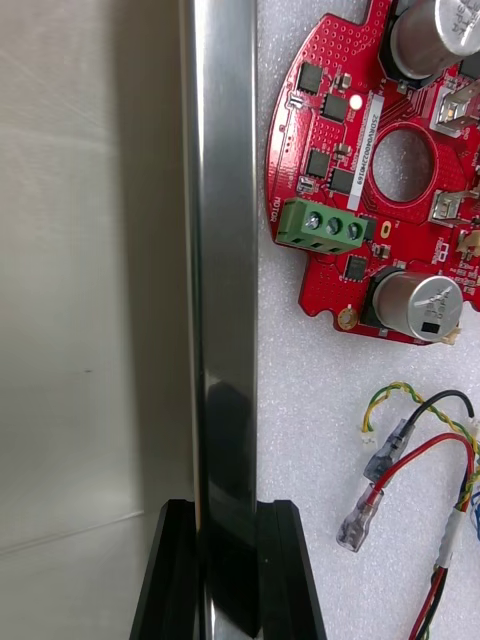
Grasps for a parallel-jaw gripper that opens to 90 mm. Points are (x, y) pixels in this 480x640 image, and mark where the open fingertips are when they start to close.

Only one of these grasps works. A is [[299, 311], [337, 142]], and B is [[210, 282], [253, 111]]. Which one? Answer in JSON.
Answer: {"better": "A", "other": "misses"}

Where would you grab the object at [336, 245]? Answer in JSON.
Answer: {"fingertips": [[304, 280], [331, 177]]}

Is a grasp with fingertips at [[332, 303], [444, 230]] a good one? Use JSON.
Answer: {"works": false, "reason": "slips"}

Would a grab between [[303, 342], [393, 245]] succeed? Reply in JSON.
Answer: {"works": false, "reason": "slips"}

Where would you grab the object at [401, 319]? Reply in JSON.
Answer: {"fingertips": [[390, 357], [423, 244]]}

